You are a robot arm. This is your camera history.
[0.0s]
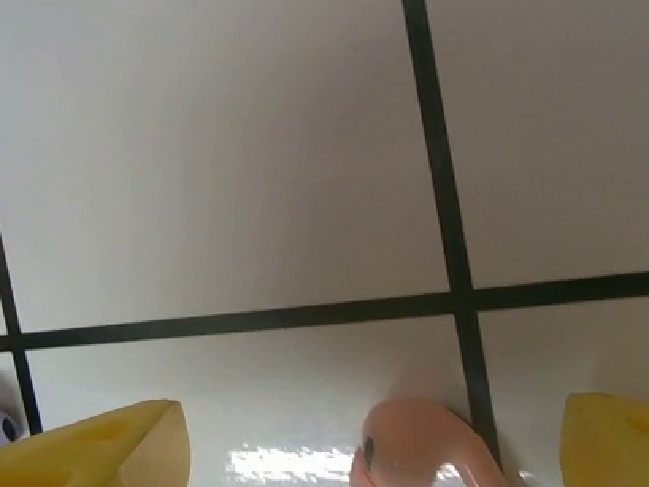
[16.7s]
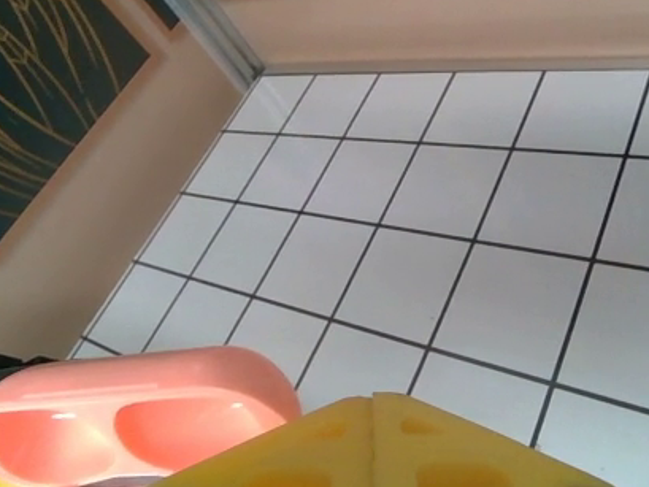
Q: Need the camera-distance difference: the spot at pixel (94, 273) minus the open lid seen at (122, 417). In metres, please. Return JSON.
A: {"answer_m": 0.685}
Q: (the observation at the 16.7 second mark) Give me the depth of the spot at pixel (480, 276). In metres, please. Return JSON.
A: {"answer_m": 0.503}
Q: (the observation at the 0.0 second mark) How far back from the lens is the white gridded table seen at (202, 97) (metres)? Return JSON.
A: {"answer_m": 0.117}
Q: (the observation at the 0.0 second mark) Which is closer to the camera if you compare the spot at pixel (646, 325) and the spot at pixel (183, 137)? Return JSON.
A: {"answer": "spot at pixel (646, 325)"}
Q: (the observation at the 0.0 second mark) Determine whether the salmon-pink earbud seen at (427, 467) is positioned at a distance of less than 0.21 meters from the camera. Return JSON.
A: {"answer": true}
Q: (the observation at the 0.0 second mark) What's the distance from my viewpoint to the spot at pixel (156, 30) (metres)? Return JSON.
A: {"answer_m": 0.118}
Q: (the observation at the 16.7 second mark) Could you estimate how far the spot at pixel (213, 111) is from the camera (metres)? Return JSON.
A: {"answer_m": 0.883}
